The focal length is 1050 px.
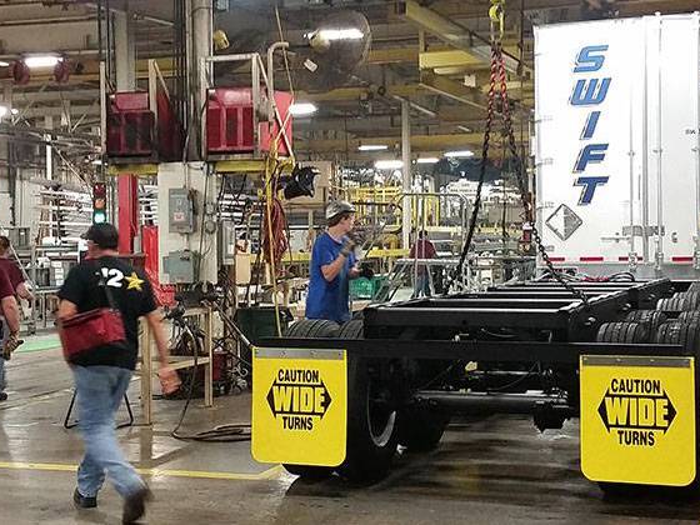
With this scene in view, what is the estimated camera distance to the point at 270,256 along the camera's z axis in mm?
10576

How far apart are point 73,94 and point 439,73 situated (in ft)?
34.7

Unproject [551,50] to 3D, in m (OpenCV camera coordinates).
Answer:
(2.20, -2.31, 11.45)

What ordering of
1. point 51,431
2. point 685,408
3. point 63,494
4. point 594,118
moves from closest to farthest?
1. point 685,408
2. point 63,494
3. point 51,431
4. point 594,118

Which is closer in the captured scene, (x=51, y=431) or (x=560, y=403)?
(x=560, y=403)

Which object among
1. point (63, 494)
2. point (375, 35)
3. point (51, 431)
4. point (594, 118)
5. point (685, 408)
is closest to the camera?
point (685, 408)

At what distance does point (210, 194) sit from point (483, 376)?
411 cm

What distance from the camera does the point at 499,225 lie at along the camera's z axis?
26.6 meters

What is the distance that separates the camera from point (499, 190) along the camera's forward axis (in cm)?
2869

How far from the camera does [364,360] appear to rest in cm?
650

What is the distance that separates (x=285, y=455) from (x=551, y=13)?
12.9 metres

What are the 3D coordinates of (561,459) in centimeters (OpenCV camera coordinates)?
(148, 137, 731)

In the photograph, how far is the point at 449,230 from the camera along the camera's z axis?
23.6 m

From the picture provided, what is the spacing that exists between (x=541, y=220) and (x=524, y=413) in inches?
226

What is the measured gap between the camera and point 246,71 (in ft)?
60.2

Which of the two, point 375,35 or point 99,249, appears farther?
point 375,35

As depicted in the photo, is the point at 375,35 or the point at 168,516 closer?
the point at 168,516

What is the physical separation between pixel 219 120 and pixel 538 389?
4.36 meters

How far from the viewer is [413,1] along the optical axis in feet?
53.9

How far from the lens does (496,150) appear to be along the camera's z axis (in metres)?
27.8

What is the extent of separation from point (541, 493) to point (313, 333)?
5.74ft

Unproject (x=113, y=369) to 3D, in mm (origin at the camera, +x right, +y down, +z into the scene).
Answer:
(-1311, 592, 5826)

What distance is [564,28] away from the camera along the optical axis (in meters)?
11.4
